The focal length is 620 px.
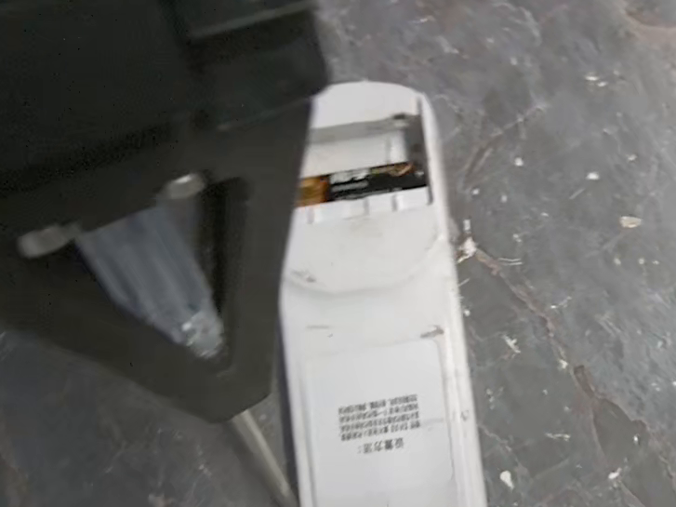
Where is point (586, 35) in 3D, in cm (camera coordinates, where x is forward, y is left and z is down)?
(20.4, -8.5, -7.1)

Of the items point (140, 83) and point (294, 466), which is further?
point (294, 466)

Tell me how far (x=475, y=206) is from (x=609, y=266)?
49 mm

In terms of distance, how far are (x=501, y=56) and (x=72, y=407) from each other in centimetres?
18.0

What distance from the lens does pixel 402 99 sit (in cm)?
20.8

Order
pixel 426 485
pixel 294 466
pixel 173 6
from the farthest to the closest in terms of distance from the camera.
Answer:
pixel 294 466 → pixel 426 485 → pixel 173 6

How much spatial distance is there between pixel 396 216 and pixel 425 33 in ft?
0.22

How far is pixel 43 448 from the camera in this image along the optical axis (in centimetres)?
23.8

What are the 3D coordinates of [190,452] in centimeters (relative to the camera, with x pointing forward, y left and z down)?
(22.5, 4.5, 6.1)

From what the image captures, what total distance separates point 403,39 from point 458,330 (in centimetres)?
9.8

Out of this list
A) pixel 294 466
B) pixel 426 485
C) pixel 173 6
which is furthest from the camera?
pixel 294 466

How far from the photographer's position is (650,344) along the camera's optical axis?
0.18 m

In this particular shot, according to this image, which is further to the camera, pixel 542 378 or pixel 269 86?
pixel 542 378

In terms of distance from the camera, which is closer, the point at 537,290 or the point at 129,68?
the point at 129,68

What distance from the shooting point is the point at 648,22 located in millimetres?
198

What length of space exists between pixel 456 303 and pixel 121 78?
0.13m

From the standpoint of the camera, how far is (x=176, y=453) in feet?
0.74

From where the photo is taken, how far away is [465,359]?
0.621 ft

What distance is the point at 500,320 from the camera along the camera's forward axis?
0.657 ft

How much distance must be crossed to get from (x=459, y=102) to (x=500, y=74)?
0.055 feet

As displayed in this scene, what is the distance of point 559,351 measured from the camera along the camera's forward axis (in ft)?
0.63

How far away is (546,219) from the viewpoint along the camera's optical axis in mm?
200

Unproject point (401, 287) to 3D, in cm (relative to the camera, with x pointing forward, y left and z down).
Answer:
(19.6, -2.1, 1.0)
